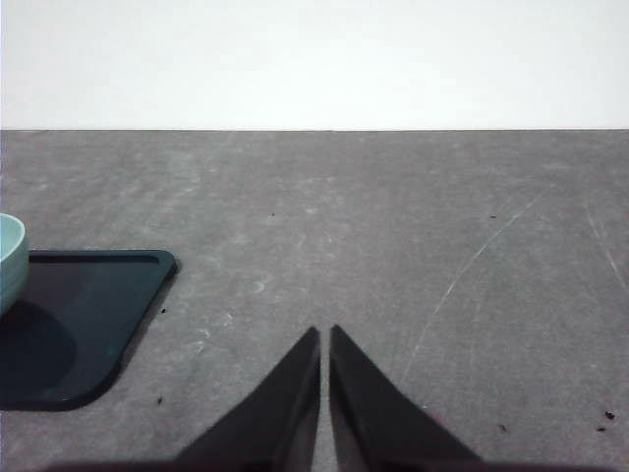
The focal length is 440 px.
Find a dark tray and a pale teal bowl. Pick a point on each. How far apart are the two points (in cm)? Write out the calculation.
Dark tray: pixel (66, 333), depth ~ 30.9 cm
Pale teal bowl: pixel (14, 241), depth ~ 33.2 cm
Difference across the image ~ 8.2 cm
Depth difference = 33.2 - 30.9 = 2.3 cm
Straight-line distance = sqrt(difference across the image**2 + depth difference**2) = sqrt(8.2**2 + 2.3**2) = 8.5 cm
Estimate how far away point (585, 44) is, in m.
0.624
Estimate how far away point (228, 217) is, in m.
0.458
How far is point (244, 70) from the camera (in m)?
0.667
